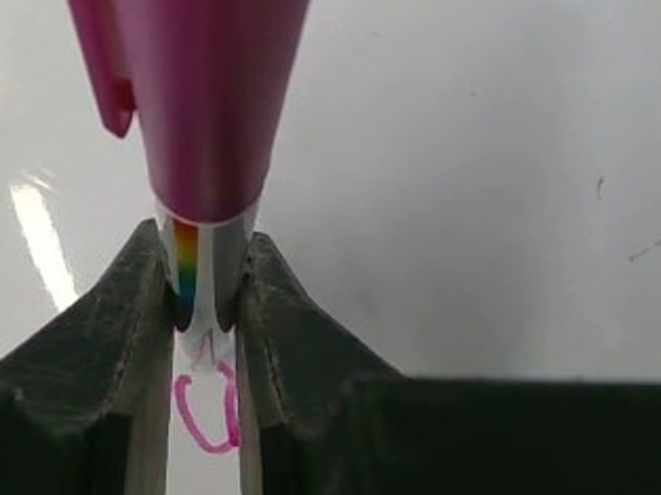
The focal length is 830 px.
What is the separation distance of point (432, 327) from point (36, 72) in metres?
0.11

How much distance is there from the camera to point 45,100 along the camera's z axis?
0.18 metres

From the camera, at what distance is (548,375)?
0.596 feet

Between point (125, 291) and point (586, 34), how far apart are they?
10.6 centimetres

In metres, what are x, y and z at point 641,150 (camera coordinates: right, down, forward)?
(0.060, -0.019, 0.168)

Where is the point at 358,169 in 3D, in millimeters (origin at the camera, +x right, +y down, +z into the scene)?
(6, -17, 177)

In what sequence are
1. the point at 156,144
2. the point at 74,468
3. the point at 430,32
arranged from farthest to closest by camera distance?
the point at 430,32 → the point at 156,144 → the point at 74,468

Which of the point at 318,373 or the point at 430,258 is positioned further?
the point at 430,258

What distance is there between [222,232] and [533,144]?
9.9cm

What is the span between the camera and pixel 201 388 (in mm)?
196

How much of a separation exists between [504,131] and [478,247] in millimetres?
25

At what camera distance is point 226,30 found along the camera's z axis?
49 mm

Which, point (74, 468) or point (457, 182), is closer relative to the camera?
point (74, 468)

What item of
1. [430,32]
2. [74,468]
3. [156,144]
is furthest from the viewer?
[430,32]

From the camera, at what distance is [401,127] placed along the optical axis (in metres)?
0.17

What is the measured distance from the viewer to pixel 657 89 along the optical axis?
0.16 metres

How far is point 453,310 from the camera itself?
182 millimetres

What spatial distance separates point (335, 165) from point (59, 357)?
10.2 cm

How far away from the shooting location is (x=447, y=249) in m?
0.18

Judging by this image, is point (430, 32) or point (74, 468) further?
point (430, 32)

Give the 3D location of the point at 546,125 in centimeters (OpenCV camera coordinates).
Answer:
(4.3, -2.5, 16.9)

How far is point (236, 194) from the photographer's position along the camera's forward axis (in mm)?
77
